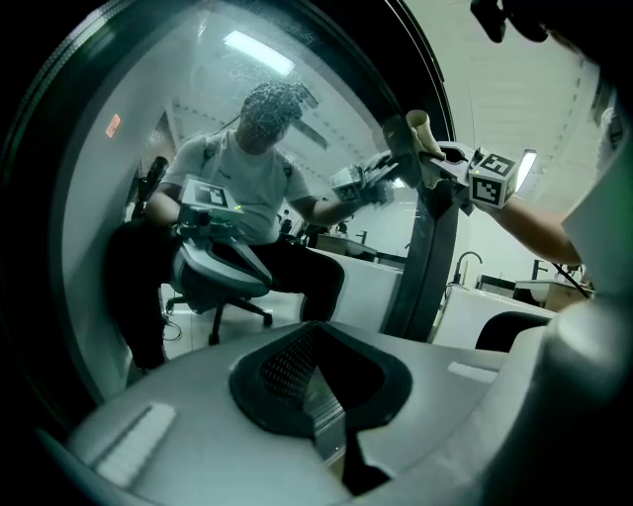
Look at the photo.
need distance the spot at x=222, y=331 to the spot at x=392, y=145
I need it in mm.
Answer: 995 mm
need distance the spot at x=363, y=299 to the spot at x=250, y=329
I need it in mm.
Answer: 659 mm
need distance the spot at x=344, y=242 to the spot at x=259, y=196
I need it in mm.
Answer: 1284 mm
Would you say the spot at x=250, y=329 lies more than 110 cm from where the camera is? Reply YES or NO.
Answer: NO
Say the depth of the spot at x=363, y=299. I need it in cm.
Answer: 74.6 cm
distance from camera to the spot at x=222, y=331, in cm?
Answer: 64.6 cm
